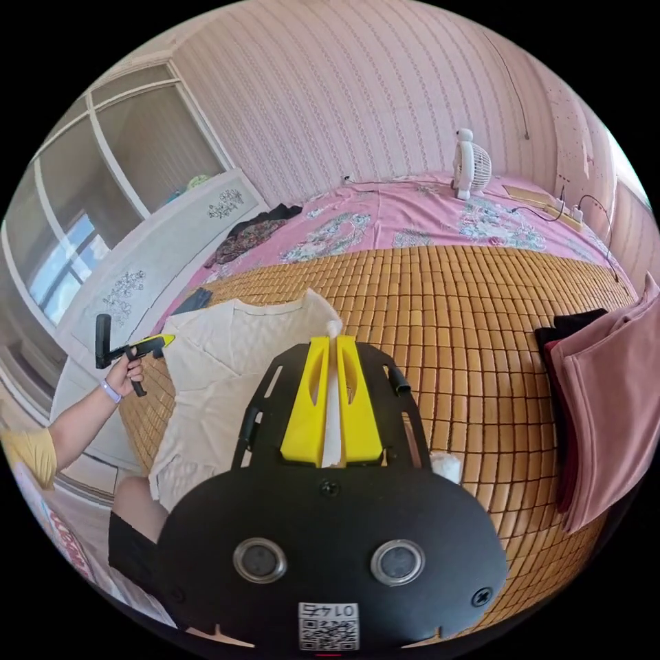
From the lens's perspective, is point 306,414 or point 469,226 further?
point 469,226

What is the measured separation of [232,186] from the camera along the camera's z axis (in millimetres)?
1218

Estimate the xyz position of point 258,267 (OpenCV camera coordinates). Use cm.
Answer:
(-29.4, -28.3, 73.4)

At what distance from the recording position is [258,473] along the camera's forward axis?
0.153ft

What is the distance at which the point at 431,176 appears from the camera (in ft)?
2.818

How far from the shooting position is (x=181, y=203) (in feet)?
2.999

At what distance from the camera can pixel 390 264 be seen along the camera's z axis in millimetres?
454

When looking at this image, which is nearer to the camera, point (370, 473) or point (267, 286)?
point (370, 473)

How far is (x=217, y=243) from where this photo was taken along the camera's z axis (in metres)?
1.192

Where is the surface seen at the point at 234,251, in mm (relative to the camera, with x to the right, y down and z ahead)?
(-558, -498, 984)

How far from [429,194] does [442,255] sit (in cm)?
53.6

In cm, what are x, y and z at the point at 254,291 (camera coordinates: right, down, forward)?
(-25.6, -15.2, 61.4)

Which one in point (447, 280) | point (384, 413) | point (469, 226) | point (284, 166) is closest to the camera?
point (384, 413)

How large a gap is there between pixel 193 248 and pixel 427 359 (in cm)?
147.4

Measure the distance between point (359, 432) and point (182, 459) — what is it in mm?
461

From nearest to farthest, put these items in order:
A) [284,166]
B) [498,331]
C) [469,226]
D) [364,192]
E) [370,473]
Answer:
[370,473]
[498,331]
[469,226]
[364,192]
[284,166]

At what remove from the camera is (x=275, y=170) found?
1272 mm

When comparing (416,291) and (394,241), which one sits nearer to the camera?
(416,291)

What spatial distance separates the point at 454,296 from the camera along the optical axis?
0.333 meters

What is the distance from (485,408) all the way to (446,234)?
48.9 centimetres

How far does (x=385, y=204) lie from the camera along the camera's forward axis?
2.377 ft

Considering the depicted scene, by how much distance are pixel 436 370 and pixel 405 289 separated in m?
0.194

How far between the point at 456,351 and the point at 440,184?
101.6 centimetres
